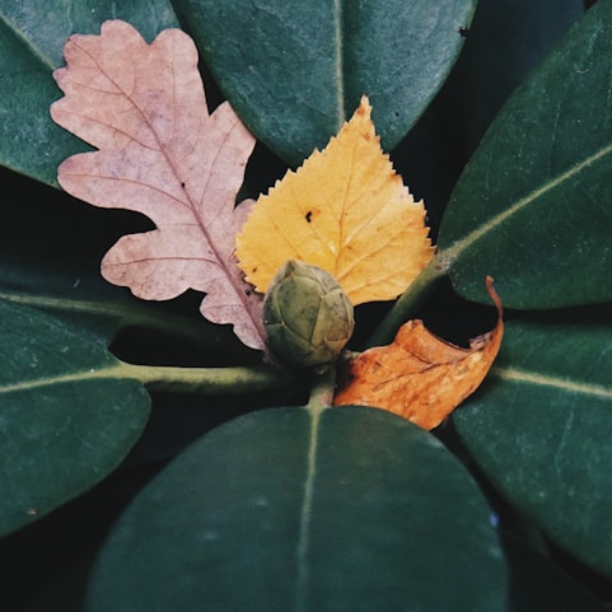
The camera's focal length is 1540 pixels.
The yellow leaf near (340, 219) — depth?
314 millimetres, roughly.

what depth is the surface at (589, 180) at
Around 295 millimetres.

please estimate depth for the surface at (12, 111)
The camera is 313 millimetres from the surface at (12, 111).

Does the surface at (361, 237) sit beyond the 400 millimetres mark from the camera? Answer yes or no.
no

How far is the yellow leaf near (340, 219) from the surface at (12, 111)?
It's about 70 millimetres.

